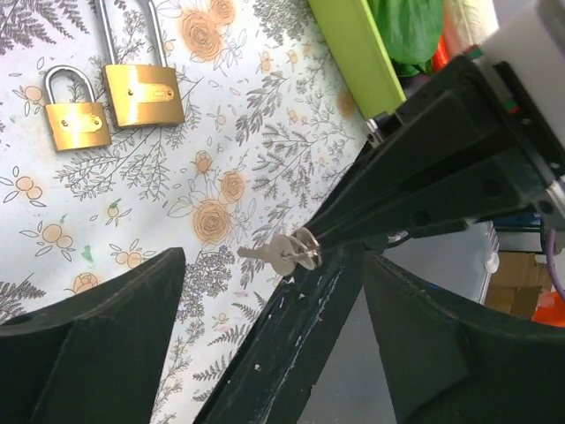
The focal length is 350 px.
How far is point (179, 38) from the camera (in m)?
0.301
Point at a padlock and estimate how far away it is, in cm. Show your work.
Position in the image: (79, 125)
Opposite edges: (63, 65), (84, 148)
Size in the image = √((84 − 63)² + (148 − 65)²) = 86 px
Physical size ≈ 5.9 cm
Depth = focal length × physical size ÷ size in the image = 350 × 5.9 ÷ 86 = 24.0 cm
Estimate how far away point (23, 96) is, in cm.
22.5
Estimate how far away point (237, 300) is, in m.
0.340
